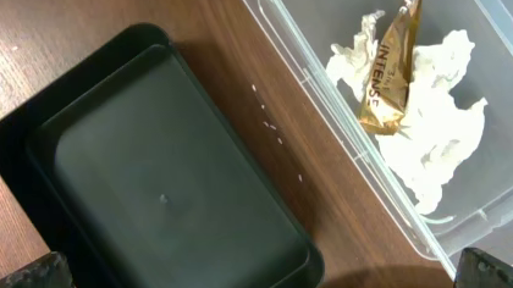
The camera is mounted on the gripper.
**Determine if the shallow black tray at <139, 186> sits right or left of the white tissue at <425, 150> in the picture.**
left

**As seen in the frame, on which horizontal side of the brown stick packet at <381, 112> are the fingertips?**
left

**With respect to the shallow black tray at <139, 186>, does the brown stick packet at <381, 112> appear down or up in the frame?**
up

